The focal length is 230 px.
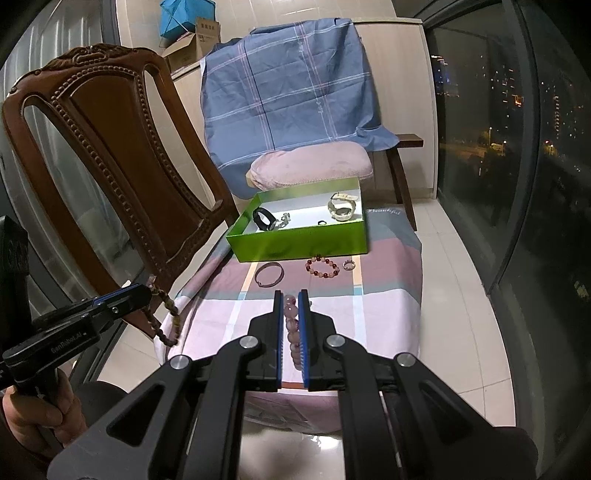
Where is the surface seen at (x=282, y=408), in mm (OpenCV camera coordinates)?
(-14, 245, 263)

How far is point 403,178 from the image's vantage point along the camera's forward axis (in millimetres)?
976

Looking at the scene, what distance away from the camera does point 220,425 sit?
39 millimetres

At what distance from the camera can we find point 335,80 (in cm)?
93.4

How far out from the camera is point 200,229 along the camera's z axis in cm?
47.7

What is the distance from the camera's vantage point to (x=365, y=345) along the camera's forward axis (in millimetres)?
270

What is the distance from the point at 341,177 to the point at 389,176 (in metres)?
0.837

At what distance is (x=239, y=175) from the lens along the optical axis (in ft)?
3.716

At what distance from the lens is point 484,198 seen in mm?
692

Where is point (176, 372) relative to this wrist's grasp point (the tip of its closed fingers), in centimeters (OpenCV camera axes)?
(-3.7, 0.4, -7.5)

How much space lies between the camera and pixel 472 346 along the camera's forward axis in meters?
0.519

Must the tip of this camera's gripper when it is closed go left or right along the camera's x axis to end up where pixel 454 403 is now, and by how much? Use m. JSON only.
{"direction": "right", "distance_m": 0.047}

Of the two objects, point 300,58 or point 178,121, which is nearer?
point 178,121

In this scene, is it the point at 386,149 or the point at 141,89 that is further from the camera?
the point at 386,149

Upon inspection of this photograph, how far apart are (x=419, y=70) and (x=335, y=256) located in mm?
1154

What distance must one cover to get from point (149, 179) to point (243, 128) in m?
0.895

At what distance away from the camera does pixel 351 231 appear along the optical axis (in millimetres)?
386

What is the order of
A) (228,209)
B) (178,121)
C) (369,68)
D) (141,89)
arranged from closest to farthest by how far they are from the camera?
(141,89)
(178,121)
(228,209)
(369,68)

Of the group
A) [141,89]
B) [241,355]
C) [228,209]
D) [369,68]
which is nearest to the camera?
[241,355]

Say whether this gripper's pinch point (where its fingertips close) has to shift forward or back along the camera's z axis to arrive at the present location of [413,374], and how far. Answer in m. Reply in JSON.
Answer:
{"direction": "back", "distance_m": 0.077}

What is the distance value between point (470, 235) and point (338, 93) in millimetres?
960

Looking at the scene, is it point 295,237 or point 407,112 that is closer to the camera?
point 295,237

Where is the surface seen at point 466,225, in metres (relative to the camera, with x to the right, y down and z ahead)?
(0.863, -0.074, 0.881)

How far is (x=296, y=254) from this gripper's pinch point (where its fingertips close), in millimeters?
315

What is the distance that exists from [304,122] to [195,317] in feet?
3.500

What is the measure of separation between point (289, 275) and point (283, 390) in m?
0.217

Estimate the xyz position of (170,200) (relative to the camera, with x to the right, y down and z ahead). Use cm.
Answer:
(-24.9, -8.1, 41.4)
